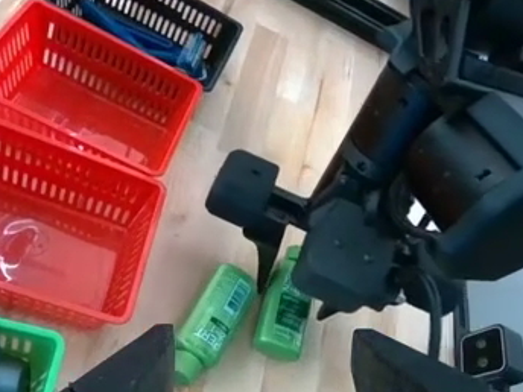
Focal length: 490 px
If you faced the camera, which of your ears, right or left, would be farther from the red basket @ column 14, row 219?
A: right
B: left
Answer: B: left
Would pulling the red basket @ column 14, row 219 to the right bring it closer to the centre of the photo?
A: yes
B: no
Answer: A: yes
